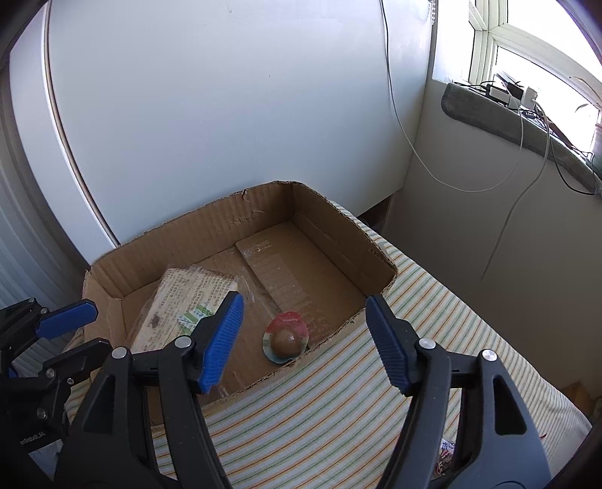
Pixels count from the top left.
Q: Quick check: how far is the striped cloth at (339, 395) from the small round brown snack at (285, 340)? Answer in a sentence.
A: As the crow flies, the striped cloth at (339, 395) to the small round brown snack at (285, 340) is 2.6 in.
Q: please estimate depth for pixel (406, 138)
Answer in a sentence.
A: The distance from the camera to pixel (406, 138) is 18.0 in.
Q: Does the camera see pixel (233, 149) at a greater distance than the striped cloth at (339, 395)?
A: Yes
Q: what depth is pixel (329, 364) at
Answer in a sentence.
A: Measured from the camera, pixel (329, 364) is 6.9 in away.
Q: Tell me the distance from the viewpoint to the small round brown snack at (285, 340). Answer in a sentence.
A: The distance from the camera to the small round brown snack at (285, 340) is 6.9 in.
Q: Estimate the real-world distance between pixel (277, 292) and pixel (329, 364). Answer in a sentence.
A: A string stretched from pixel (277, 292) to pixel (329, 364) would measure 3.4 in.
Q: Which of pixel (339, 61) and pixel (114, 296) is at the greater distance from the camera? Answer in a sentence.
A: From the camera's viewpoint, the farther of pixel (339, 61) and pixel (114, 296) is pixel (339, 61).
